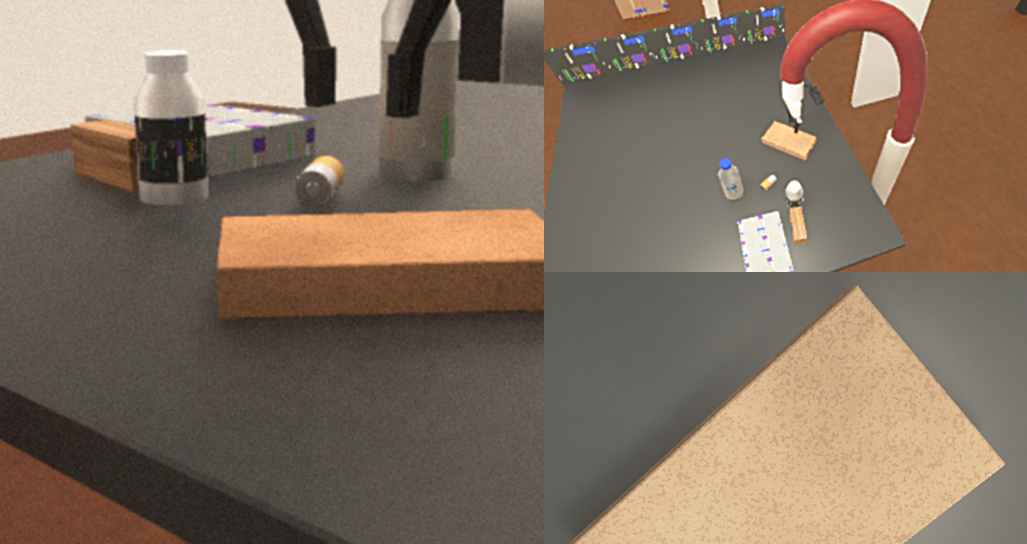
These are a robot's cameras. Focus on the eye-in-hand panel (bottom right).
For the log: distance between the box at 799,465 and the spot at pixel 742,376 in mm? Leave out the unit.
47
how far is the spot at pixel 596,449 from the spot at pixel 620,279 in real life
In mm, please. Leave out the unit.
75
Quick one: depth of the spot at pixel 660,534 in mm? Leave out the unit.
184
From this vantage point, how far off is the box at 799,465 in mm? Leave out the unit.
177
